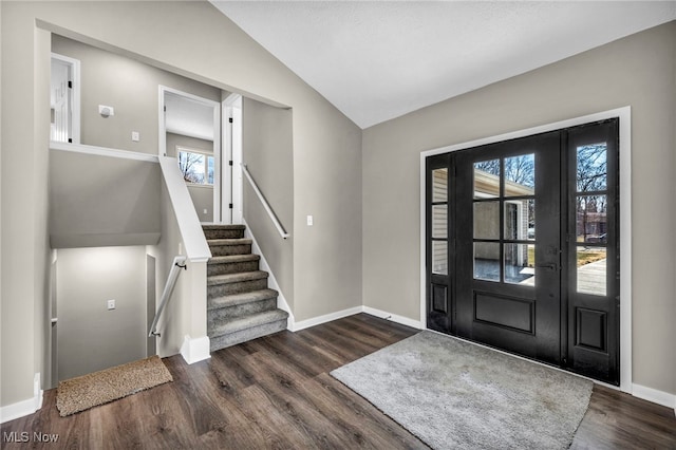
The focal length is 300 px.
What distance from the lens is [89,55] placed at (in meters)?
4.09

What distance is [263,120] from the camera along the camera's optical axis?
13.2 feet

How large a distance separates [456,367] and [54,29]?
3.93 m

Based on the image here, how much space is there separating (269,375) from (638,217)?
297cm

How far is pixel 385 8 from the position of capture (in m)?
2.45

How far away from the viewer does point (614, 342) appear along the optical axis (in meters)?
2.21

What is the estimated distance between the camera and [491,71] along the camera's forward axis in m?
2.75

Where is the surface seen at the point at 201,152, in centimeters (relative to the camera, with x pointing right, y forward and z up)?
(-338, 749, 179)

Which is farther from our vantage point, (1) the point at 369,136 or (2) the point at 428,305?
(1) the point at 369,136

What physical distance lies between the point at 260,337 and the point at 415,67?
317cm

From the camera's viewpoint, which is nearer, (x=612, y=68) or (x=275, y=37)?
(x=612, y=68)

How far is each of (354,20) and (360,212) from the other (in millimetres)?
2219

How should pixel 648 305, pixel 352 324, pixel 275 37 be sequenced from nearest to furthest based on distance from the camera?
pixel 648 305 < pixel 275 37 < pixel 352 324

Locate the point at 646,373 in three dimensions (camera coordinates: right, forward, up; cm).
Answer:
(214, 210, -103)

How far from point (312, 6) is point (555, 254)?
2.89m

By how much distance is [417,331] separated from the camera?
3.42 metres

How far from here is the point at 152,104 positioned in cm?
462

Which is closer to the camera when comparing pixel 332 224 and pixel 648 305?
pixel 648 305

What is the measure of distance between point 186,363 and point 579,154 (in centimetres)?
368

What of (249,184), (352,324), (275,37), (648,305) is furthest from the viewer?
(249,184)

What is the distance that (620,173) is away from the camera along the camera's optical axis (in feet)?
7.14

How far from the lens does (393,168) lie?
3762mm

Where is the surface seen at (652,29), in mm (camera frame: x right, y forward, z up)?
(2153, 2076, 1343)
